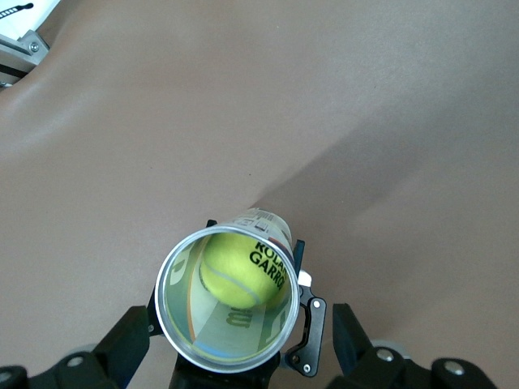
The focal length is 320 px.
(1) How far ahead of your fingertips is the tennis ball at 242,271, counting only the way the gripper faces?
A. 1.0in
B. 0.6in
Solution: B. 0.6in
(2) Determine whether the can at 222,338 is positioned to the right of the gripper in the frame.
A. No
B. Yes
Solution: A. No
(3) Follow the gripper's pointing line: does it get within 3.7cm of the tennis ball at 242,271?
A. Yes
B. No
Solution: A. Yes
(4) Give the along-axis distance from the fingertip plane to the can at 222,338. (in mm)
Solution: 7mm
